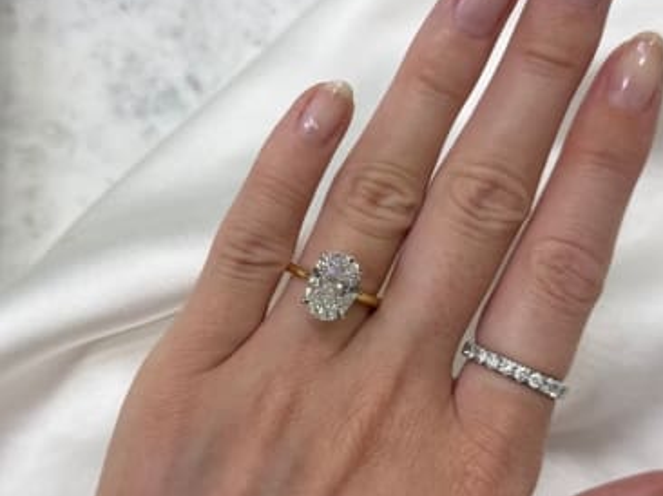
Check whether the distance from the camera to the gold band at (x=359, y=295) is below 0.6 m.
yes
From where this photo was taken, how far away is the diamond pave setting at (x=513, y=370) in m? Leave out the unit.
0.274
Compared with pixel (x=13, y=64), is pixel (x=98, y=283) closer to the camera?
yes
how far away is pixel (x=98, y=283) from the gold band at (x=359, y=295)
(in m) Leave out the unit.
0.052
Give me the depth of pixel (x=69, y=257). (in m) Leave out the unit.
0.297
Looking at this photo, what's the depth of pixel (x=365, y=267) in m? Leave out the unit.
0.279
